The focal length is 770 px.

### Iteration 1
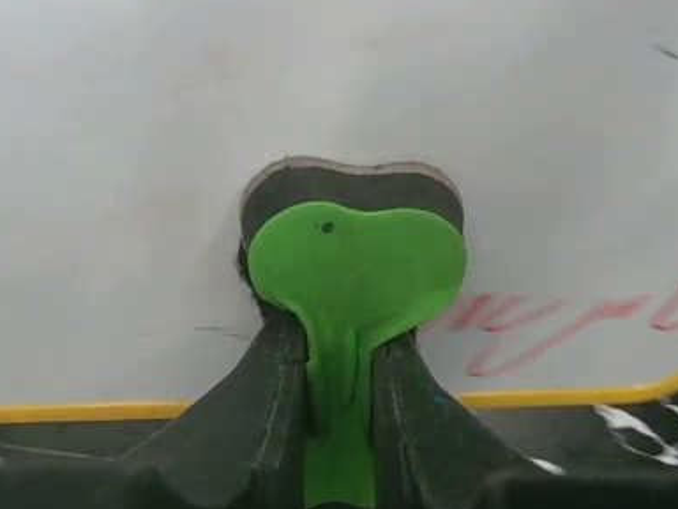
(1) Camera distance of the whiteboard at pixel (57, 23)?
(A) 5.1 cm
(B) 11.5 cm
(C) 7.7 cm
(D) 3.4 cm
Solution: (B) 11.5 cm
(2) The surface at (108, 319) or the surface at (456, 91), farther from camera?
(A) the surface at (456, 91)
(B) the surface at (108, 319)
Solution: (B) the surface at (108, 319)

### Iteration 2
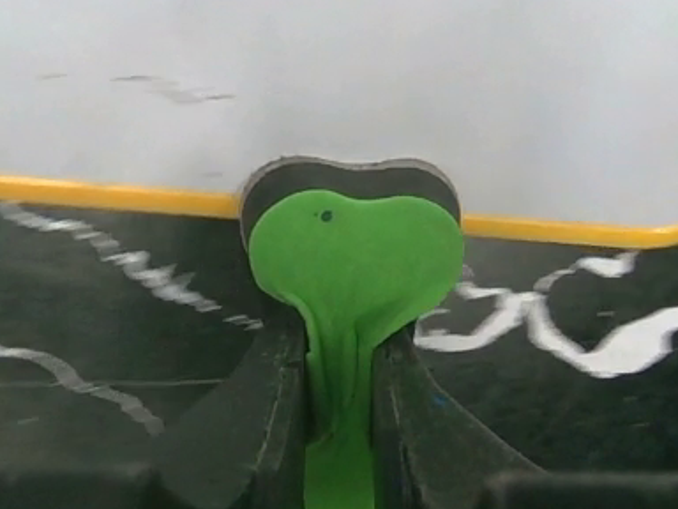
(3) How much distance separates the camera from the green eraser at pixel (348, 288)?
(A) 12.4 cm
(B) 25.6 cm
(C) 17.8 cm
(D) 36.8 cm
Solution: (A) 12.4 cm
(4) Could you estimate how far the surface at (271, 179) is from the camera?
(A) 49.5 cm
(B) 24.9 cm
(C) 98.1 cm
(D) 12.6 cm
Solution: (D) 12.6 cm
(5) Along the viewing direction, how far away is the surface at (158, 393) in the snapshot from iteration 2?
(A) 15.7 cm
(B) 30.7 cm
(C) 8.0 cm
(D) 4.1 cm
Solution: (A) 15.7 cm
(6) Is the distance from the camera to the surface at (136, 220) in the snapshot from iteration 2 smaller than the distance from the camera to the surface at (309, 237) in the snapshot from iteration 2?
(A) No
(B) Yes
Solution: (A) No
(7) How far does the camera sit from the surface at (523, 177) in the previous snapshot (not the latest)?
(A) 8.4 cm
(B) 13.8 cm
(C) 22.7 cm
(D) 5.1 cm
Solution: (B) 13.8 cm
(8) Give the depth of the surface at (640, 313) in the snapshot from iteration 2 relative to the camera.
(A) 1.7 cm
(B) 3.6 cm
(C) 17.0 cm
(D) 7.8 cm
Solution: (C) 17.0 cm
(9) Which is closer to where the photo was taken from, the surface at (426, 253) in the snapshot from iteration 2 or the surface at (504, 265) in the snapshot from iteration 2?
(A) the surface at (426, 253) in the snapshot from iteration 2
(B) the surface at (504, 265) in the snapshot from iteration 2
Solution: (A) the surface at (426, 253) in the snapshot from iteration 2
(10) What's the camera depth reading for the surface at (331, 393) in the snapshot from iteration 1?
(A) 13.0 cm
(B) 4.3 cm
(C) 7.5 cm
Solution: (A) 13.0 cm
